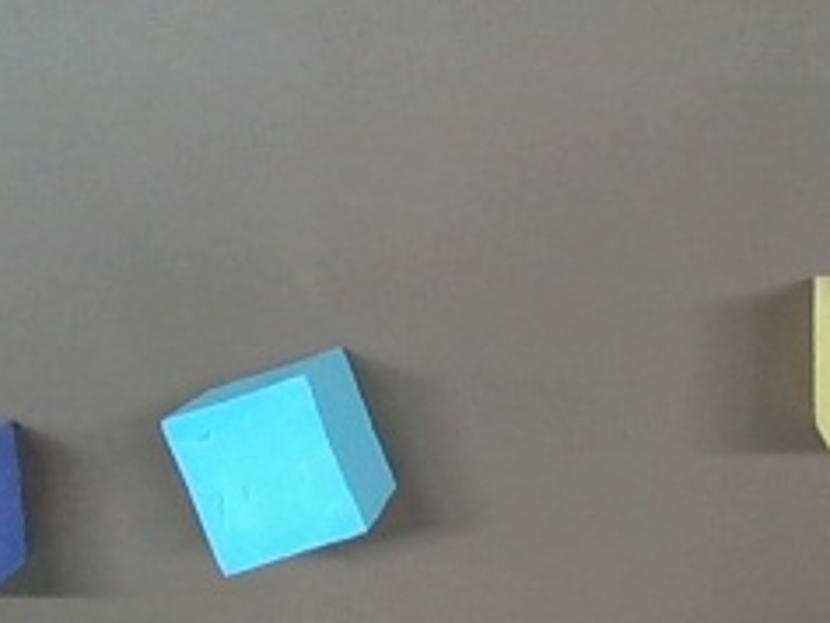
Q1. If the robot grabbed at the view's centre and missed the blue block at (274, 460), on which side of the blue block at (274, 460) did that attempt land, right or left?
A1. right

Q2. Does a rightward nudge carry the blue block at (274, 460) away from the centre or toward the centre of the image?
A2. toward the centre

